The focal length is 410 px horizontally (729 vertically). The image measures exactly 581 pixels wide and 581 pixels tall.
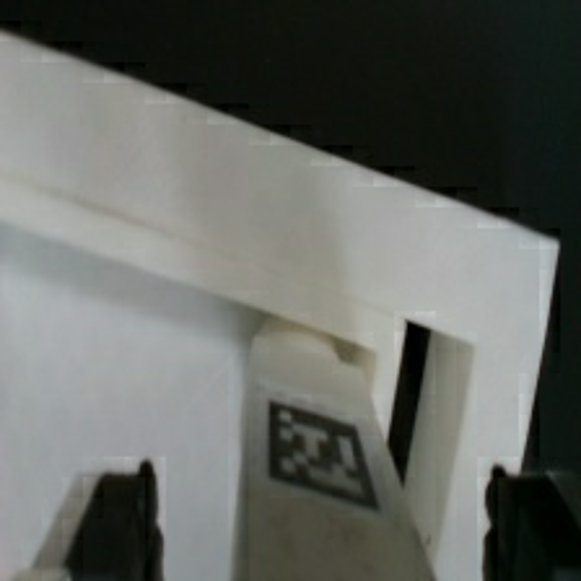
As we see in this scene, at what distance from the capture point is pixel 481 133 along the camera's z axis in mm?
135

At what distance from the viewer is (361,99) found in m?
0.132

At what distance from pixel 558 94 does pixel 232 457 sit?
0.421 ft

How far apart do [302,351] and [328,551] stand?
52mm

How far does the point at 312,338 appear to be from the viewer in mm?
121

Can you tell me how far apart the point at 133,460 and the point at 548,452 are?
0.148m

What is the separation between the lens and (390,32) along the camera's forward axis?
130 millimetres

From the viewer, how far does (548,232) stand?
0.140 meters

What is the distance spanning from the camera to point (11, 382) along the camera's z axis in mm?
134

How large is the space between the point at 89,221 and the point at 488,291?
10.5cm

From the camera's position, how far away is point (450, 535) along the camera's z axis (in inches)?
4.73

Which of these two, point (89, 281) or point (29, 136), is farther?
point (89, 281)

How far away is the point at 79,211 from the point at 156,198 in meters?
0.019

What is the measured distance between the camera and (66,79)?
0.328ft

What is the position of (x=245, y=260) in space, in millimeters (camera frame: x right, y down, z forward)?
(-13, -4, 107)

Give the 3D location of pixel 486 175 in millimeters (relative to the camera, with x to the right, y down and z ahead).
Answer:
(64, -21, 137)

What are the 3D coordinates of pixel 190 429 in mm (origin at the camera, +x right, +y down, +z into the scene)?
(-35, 27, 138)

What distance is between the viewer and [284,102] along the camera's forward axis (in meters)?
0.131

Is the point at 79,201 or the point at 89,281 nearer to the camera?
the point at 79,201

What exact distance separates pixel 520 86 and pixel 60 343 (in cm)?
15.7

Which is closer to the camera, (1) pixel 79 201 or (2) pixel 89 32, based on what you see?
(1) pixel 79 201
